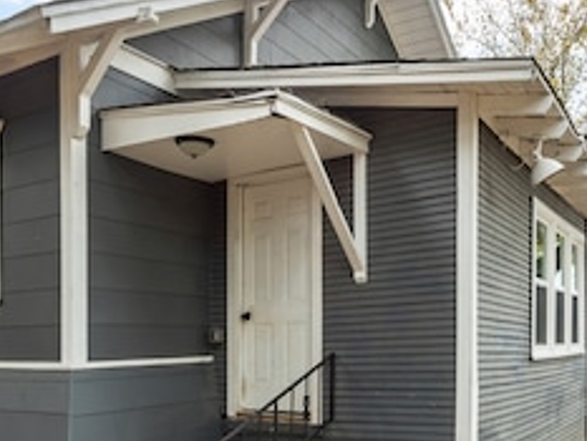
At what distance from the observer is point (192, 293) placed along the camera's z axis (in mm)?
5508

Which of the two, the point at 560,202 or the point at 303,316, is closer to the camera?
the point at 303,316

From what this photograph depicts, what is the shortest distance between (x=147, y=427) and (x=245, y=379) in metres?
0.98

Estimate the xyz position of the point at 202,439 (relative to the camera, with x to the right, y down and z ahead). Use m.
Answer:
(-0.73, 1.78, 5.29)

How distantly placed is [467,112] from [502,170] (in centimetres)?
107

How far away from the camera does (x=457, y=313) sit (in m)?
4.78

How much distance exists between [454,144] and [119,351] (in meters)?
2.80

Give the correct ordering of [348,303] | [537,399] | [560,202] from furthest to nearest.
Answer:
1. [560,202]
2. [537,399]
3. [348,303]

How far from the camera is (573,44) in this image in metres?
11.2

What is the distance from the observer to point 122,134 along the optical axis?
4.85 m

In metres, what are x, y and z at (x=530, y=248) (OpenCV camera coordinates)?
(2.27, 0.30, 6.57)

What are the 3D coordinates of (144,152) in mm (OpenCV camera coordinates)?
(-1059, -448, 5015)

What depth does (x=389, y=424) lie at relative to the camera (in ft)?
16.1

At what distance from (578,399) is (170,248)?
18.8 feet

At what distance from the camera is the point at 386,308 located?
5.05 meters

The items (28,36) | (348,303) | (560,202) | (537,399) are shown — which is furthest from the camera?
(560,202)

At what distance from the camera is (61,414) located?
172 inches

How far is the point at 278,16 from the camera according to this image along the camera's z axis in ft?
22.5

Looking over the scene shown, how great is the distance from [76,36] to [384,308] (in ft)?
9.19

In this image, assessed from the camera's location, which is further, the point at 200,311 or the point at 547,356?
the point at 547,356

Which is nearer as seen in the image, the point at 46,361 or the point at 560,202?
the point at 46,361

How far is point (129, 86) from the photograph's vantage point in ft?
17.0

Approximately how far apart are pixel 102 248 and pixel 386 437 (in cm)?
247
